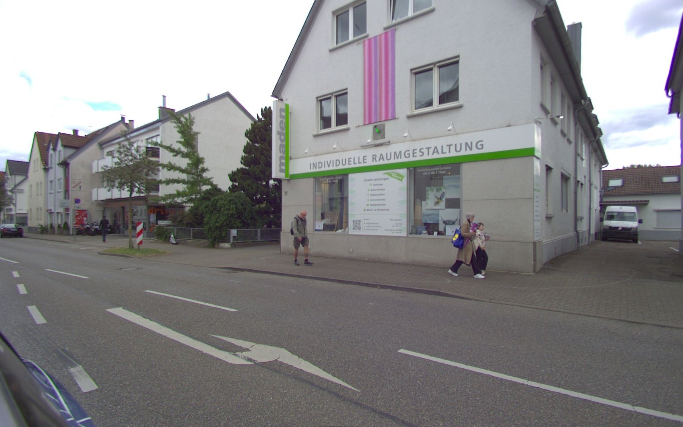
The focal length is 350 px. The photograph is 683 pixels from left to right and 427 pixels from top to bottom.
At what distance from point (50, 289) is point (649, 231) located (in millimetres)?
38379

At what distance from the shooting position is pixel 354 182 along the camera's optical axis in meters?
12.7

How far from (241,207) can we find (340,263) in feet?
27.9

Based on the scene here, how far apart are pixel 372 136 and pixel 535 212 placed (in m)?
5.57

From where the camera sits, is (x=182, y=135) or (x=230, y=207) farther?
(x=182, y=135)

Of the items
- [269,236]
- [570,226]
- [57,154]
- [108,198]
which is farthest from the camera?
[57,154]

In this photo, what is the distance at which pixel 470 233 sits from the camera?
8682mm

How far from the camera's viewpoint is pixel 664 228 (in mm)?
28498

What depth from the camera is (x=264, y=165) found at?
1974 cm

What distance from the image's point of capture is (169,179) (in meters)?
28.8

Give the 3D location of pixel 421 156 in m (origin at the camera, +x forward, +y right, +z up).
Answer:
(11.07, 2.66, 1.69)

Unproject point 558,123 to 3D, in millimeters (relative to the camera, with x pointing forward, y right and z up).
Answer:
(12213, 7637, 2963)

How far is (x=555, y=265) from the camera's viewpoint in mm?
9948

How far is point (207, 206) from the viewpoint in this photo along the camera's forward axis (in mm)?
19202

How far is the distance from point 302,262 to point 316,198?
3.33 metres

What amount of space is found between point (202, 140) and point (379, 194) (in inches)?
931

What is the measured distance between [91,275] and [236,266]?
13.2 feet

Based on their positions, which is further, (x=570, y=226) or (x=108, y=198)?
(x=108, y=198)

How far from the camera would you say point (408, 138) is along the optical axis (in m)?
11.5

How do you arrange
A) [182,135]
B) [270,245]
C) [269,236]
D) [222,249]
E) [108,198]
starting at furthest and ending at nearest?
1. [108,198]
2. [182,135]
3. [269,236]
4. [270,245]
5. [222,249]

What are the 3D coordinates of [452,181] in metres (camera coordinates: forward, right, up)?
(10.97, 3.58, 0.93)

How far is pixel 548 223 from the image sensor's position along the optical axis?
34.8ft
